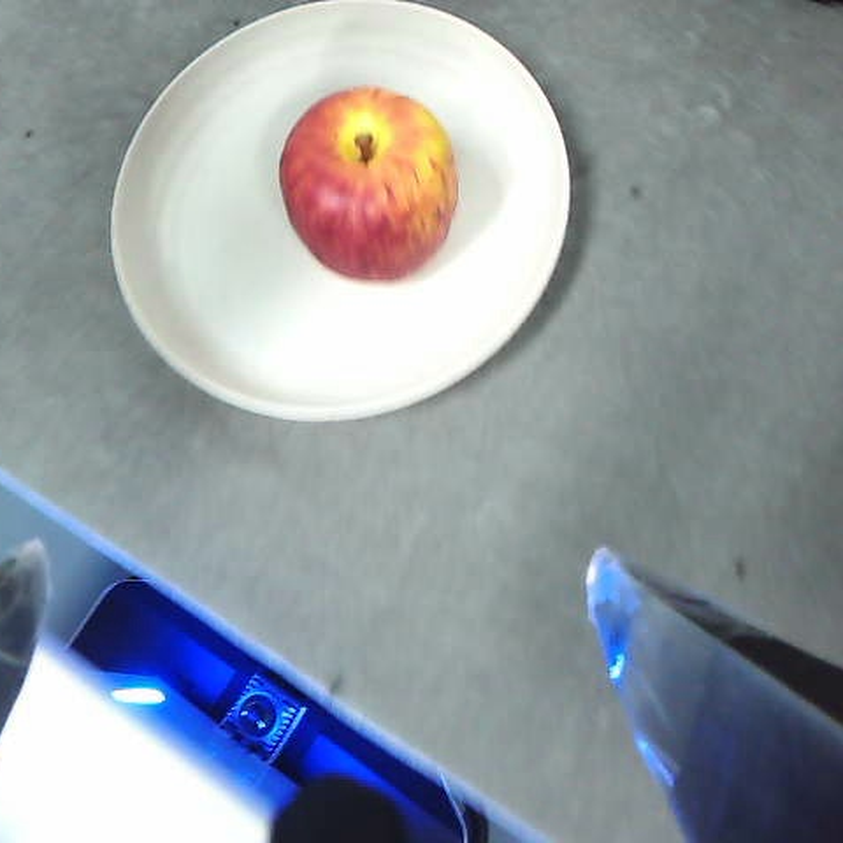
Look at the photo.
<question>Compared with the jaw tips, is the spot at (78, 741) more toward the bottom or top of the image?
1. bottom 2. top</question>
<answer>1.</answer>
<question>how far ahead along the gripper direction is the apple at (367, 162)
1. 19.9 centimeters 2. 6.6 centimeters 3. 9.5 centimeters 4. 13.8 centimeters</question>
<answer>1.</answer>
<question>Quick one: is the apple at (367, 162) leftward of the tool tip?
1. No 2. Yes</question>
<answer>1.</answer>
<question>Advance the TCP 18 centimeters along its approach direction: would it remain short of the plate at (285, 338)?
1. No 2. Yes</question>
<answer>2.</answer>
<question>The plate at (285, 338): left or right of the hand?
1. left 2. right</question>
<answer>1.</answer>
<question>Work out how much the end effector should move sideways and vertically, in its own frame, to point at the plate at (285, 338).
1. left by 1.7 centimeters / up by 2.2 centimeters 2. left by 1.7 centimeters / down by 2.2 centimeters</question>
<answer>2.</answer>
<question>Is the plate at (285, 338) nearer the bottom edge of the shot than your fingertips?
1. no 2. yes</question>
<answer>1.</answer>
